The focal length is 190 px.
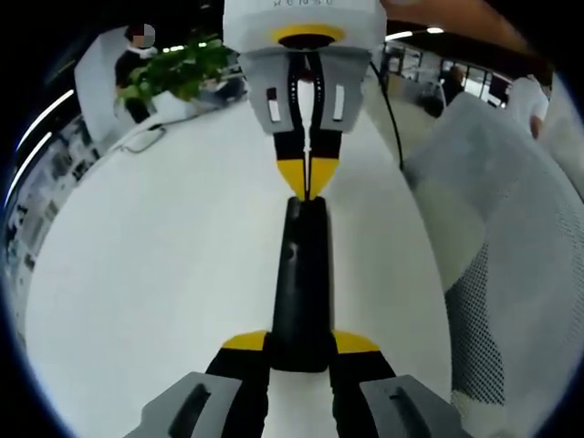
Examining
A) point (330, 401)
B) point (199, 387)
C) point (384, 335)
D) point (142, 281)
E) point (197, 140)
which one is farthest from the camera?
point (197, 140)

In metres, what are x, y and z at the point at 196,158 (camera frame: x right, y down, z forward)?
(-0.179, -0.132, 0.274)

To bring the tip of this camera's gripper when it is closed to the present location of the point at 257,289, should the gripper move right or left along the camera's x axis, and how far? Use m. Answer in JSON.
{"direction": "left", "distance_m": 0.032}

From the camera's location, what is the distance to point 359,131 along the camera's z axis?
310 mm

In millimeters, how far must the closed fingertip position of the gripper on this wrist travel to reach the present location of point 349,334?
42

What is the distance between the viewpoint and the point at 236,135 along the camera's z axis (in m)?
0.315

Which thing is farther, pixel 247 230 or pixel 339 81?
pixel 247 230

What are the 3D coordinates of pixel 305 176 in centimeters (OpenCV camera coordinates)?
(0.2, -4.7, 14.9)

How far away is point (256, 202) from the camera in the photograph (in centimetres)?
20.1

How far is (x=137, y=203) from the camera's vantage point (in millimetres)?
217

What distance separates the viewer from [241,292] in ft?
0.466

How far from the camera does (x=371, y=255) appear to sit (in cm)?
15.9

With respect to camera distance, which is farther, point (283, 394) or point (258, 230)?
point (258, 230)

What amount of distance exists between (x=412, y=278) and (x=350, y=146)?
0.719 ft

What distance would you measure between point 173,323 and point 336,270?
14.4 centimetres

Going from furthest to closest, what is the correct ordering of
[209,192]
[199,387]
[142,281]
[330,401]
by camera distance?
[209,192] > [142,281] > [330,401] > [199,387]

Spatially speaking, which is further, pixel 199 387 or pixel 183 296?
pixel 183 296

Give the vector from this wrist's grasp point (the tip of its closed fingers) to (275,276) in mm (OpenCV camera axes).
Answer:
(-19, -18, 26)

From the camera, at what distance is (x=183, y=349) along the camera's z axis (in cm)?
11.1

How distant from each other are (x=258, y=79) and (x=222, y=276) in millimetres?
151

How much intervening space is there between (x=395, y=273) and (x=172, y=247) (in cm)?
21.4

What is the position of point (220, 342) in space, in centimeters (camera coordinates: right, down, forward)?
(-6.0, 7.8, 11.8)

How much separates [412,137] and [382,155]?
2.073m

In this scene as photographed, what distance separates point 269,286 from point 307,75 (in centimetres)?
17.2

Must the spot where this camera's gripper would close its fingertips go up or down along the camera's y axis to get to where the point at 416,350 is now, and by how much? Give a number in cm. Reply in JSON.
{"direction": "down", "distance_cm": 3.6}

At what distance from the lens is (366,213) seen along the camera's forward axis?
0.187 m

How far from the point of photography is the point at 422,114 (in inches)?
80.11
